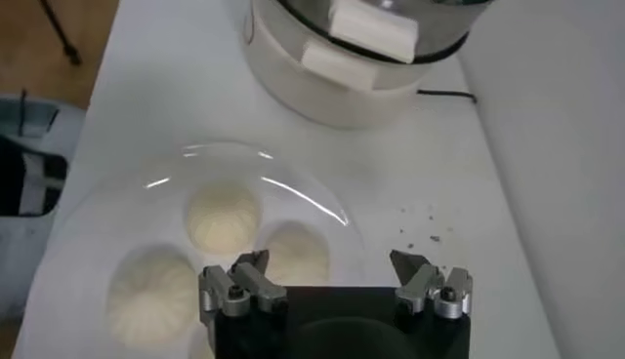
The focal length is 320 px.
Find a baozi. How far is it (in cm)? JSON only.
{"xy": [225, 217], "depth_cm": 36.6}
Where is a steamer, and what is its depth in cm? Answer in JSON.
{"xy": [361, 59], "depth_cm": 32.5}
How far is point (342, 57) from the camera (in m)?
0.325
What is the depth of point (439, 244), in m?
0.434
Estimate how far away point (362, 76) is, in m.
0.332
